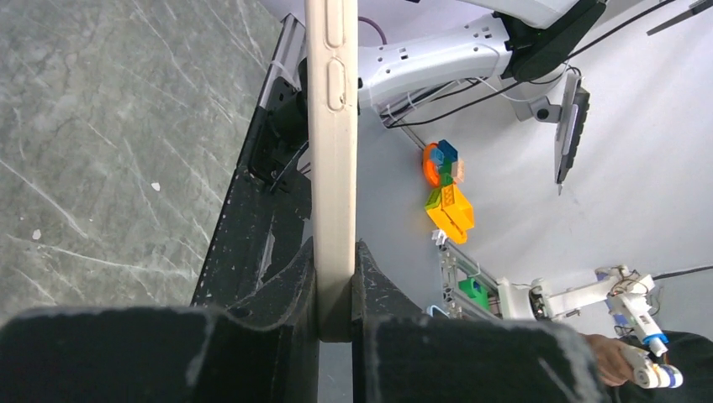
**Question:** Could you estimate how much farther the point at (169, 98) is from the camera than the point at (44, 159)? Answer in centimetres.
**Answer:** Just about 11.6 centimetres.

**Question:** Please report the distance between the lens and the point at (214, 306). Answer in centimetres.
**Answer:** 36.6 centimetres.

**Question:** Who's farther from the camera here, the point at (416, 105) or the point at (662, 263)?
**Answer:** The point at (662, 263) is further away.

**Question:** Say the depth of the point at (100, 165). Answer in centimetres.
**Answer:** Depth: 33.0 centimetres.

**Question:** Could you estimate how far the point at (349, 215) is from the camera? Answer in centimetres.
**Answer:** 10.6 centimetres from the camera.

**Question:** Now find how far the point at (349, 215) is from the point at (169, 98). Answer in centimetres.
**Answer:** About 39.4 centimetres apart.

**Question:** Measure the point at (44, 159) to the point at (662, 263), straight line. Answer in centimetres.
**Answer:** Around 244.9 centimetres.

